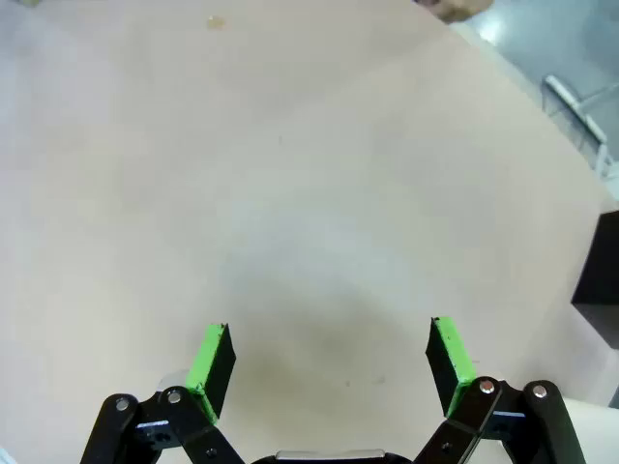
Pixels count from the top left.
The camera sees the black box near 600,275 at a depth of 26cm.
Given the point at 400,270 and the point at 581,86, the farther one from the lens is the point at 581,86.
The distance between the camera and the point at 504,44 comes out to 137cm.
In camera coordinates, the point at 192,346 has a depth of 24cm.
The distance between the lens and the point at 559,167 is 29cm.
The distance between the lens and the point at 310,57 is 27cm.
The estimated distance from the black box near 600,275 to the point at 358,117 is 28cm.
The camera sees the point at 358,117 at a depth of 27cm.
